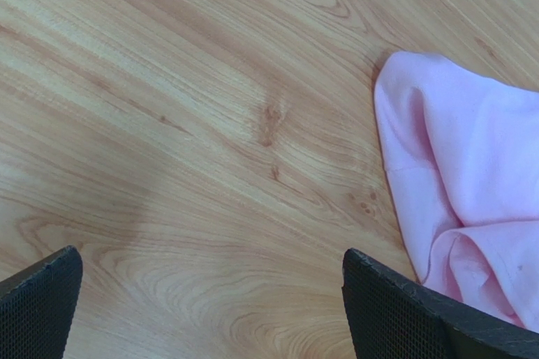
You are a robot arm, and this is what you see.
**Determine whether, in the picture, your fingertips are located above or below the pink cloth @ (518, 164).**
below

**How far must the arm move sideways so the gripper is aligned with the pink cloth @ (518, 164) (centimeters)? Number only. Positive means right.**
+23.1

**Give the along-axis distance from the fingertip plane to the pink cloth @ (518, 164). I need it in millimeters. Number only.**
161

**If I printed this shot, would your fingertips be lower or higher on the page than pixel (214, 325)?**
higher

